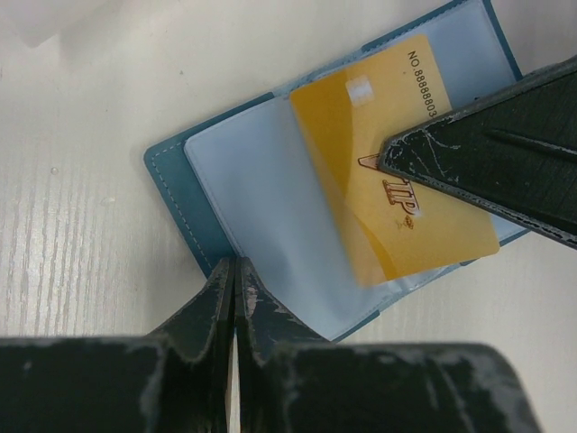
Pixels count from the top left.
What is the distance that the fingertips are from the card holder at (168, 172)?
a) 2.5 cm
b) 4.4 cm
b

